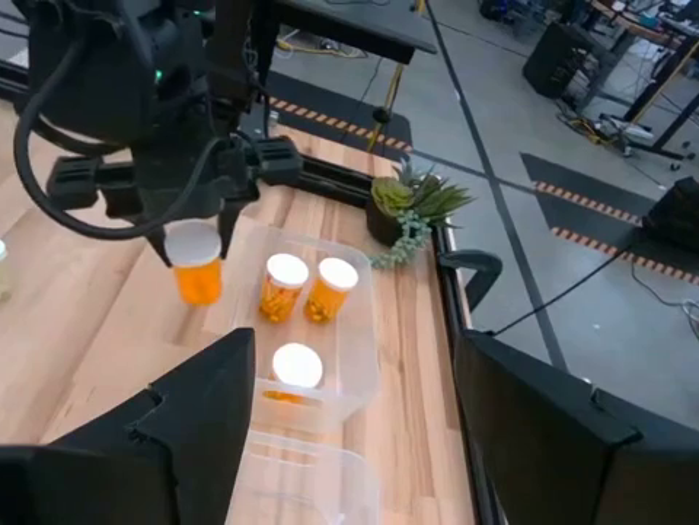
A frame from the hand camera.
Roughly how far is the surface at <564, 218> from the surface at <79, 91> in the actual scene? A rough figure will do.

305 centimetres

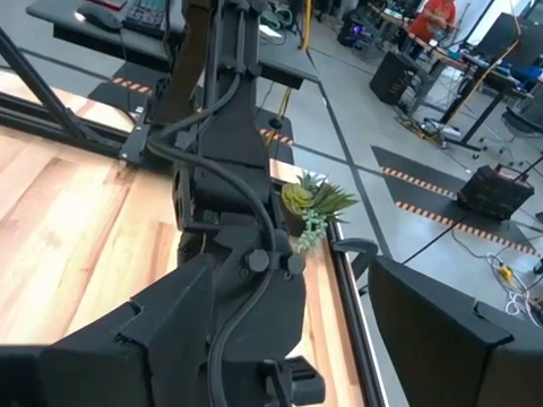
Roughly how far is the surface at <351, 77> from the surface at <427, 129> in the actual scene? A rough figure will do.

134 centimetres

